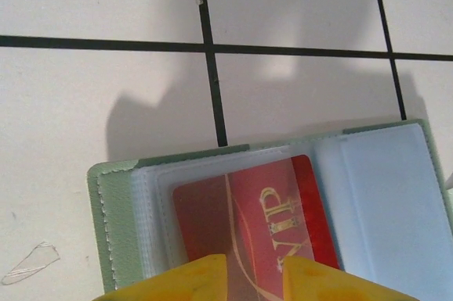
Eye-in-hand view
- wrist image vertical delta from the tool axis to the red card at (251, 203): 0.01 meters up
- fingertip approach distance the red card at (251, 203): 0.02 meters
